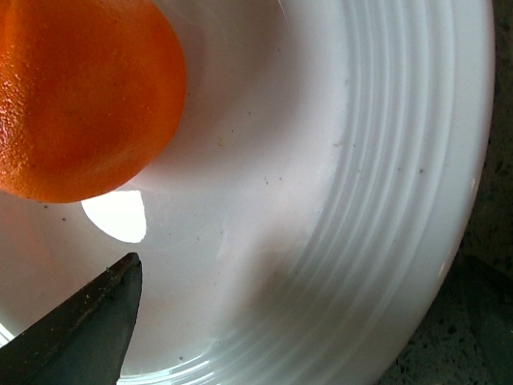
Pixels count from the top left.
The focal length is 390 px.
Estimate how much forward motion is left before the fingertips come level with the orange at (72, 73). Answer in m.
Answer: 0.013 m.
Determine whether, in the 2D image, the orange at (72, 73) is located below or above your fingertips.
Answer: Above.
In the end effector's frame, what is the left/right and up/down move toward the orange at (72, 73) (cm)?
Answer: 5.3 cm left and 4.7 cm up.
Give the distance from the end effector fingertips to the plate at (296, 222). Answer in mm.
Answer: 13 mm.
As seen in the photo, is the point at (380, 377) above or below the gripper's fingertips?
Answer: Below.
